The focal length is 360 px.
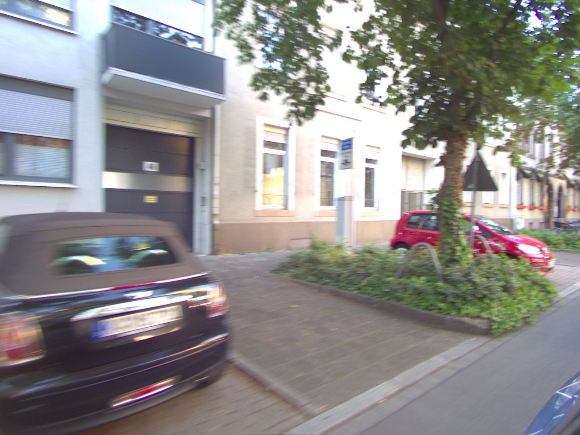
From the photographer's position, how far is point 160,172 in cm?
911

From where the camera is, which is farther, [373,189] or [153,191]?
[373,189]

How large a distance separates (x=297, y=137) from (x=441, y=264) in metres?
6.93

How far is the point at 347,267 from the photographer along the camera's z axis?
6631mm

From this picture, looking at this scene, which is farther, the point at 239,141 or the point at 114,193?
the point at 239,141

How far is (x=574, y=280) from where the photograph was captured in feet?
26.4

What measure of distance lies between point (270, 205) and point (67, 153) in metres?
5.51

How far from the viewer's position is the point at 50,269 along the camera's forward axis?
3639 mm

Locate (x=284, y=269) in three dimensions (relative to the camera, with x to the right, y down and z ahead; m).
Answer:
(-0.11, 1.04, 7.49)

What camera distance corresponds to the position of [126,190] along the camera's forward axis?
855 centimetres

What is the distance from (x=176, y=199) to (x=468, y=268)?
6962 mm

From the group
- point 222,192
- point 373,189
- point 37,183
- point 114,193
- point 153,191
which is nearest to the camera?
point 37,183

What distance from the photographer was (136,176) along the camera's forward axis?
870cm

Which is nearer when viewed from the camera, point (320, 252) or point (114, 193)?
point (320, 252)

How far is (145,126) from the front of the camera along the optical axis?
28.5ft

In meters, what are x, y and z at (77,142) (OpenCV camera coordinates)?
(-4.35, -1.47, 7.21)

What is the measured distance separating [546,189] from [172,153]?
30.0 m

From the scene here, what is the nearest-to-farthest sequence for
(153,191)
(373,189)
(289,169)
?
(153,191) < (289,169) < (373,189)

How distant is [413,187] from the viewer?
1691 centimetres

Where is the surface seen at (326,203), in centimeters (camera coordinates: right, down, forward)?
(126, -47, 1234)

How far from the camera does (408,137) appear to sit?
22.9ft

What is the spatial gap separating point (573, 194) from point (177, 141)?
37.9 metres

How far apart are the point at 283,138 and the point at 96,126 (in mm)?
5382
